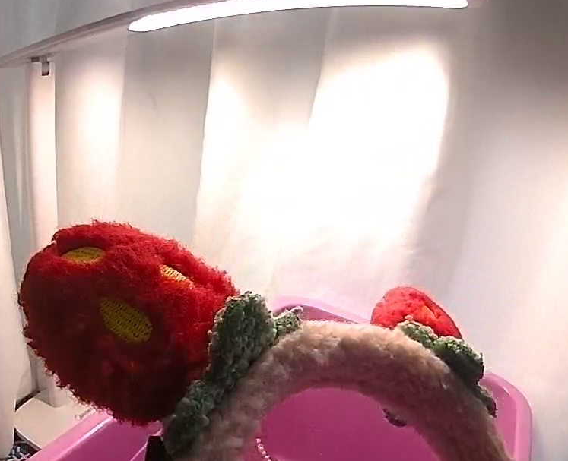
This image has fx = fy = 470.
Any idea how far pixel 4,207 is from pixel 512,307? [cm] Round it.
Taking depth into account, pixel 4,207 and pixel 512,307 are 46 cm apart.
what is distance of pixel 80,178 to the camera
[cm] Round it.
Pixel 80,178 lies at roughly 42 cm from the camera.
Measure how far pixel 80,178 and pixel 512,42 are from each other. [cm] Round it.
The vector from pixel 80,178 to pixel 512,42 has a length of 41 cm.
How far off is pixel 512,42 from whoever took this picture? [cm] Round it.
Relative to the camera, pixel 512,42 sits at a depth of 33 cm.
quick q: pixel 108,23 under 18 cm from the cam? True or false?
False
